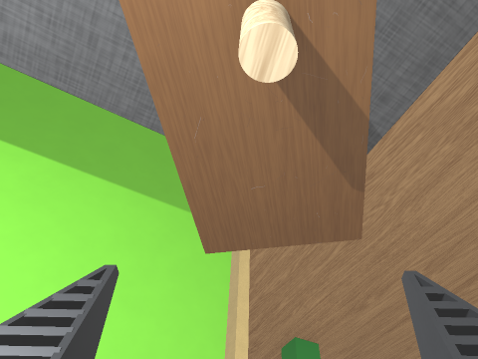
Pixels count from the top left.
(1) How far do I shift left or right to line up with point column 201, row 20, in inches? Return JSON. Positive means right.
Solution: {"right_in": -2.5}
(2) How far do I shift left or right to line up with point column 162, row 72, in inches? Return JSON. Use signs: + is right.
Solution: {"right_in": -4.4}
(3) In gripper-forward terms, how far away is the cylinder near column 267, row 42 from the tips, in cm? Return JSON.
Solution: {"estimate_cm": 22.4}
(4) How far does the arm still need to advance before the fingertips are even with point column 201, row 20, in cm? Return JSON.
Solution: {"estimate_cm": 30.7}
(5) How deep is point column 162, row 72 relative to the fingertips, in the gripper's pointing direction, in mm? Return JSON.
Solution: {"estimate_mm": 307}
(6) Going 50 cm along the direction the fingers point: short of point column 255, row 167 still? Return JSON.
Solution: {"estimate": false}
